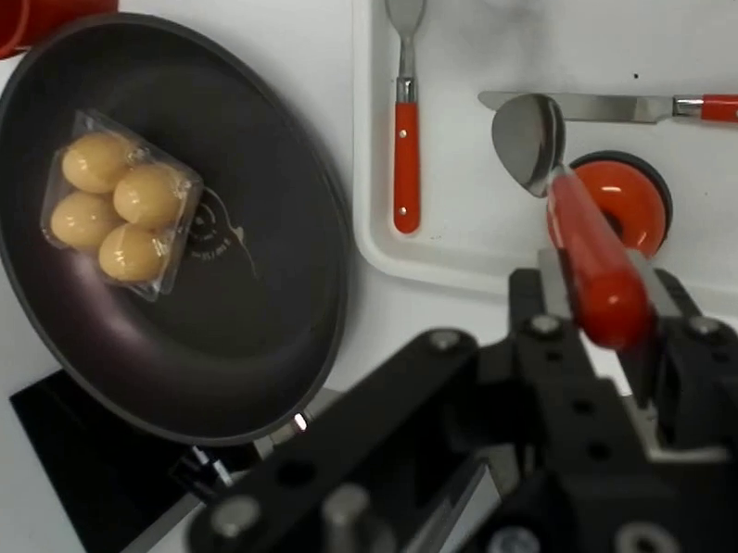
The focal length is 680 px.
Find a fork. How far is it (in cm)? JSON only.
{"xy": [407, 218], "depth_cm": 45.0}
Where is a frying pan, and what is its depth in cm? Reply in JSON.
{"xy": [201, 361], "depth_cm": 55.8}
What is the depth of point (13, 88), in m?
0.49
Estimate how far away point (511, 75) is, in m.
0.41
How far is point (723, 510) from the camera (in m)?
0.09
